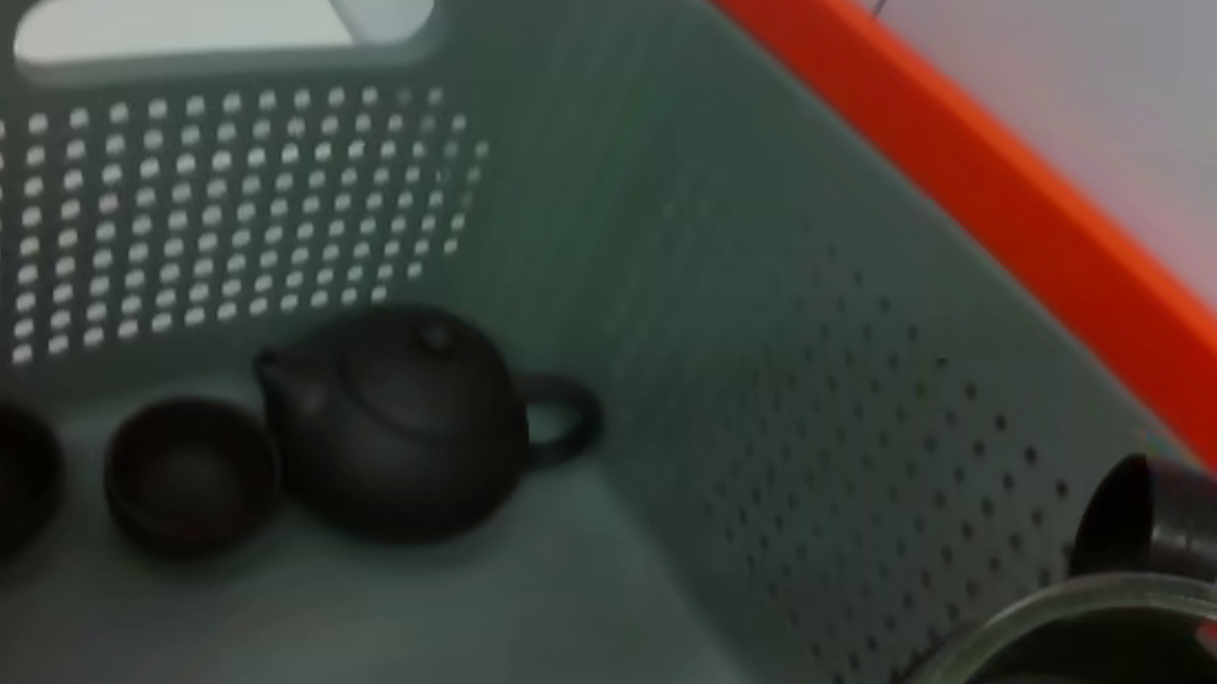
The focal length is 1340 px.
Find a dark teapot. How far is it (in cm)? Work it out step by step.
Pixel: (399, 412)
Edge pixels: (401, 307), (469, 527)
Apparent size = sqrt((469 - 401)^2 + (527 - 307)^2) = 230 px
Real size: about 6.8 cm
Depth = focal length * real size / apparent size = 1340 * 6.8 / 230 = 39.6 cm
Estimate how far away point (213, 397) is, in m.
0.41
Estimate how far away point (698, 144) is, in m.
0.38
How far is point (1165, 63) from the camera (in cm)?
29.6
